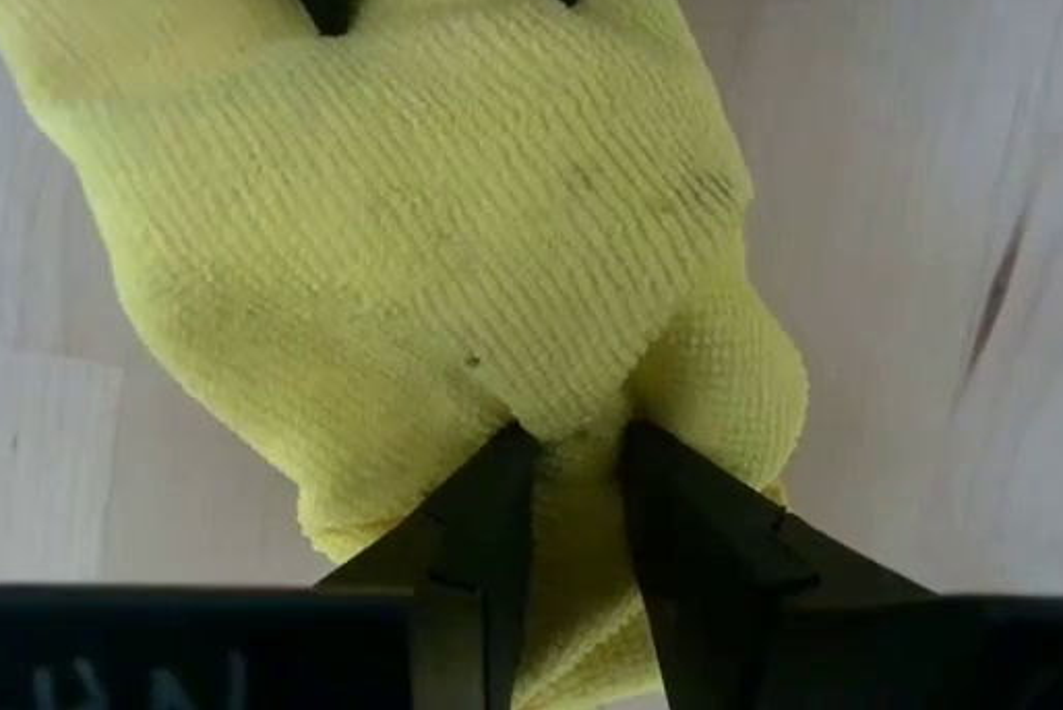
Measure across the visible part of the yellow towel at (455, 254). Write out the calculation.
Physical span ≈ 8.3 cm
Endpoints: (187, 389), (725, 119)
Apparent span = √((725 − 187)² + (389 − 119)²) = 602 px
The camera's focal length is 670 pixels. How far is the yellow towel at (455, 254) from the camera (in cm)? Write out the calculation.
Distance from the camera = focal length × physical span ÷ apparent span = 670 × 8.3 ÷ 602 = 9.2 cm
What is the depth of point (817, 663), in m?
0.051
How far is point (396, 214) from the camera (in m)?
0.086
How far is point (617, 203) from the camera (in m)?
0.086
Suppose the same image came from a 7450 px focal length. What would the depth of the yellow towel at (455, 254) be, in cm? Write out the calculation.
Distance from the camera = focal length × physical span ÷ apparent span = 7450 × 8.3 ÷ 602 = 102.7 cm
